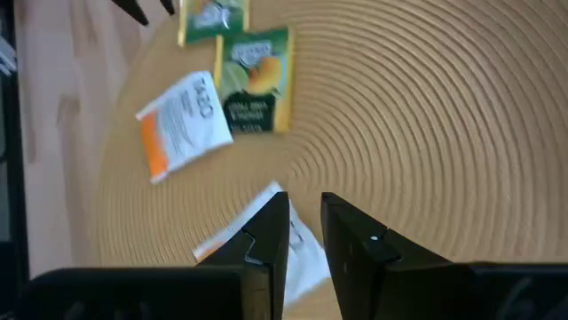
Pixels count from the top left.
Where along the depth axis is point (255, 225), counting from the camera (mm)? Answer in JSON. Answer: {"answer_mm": 77}
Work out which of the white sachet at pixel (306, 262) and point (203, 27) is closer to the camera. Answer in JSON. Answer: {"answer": "white sachet at pixel (306, 262)"}
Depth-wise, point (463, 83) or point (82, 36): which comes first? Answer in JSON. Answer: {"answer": "point (463, 83)"}
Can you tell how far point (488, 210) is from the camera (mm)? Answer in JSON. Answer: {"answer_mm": 147}
